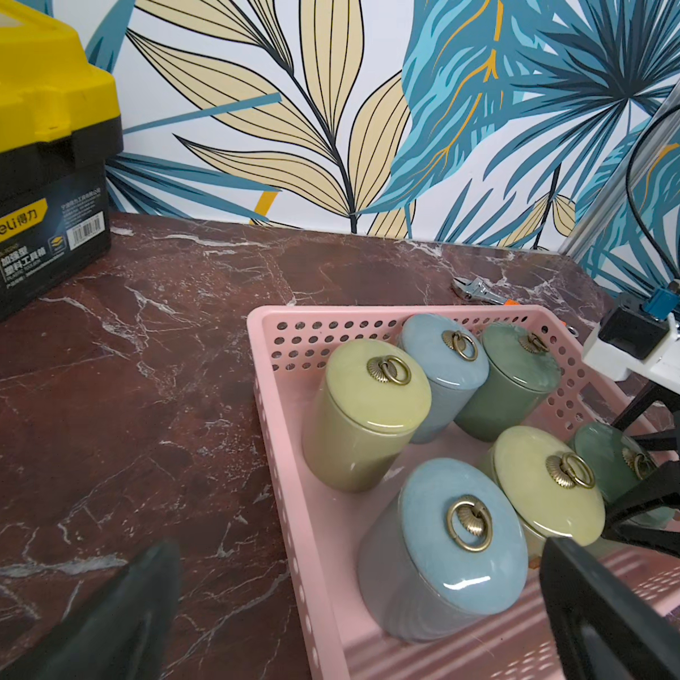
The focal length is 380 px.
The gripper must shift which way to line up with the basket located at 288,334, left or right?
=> It's left for the basket located at 288,334.
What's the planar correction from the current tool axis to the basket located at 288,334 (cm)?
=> Move 6 centimetres left and 5 centimetres down.
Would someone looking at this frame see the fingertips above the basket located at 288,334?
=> No.
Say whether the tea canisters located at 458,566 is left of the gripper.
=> No
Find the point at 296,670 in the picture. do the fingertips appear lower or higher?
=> In the picture, the fingertips appear higher than the point at 296,670.
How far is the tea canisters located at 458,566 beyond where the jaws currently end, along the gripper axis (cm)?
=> 6 centimetres.
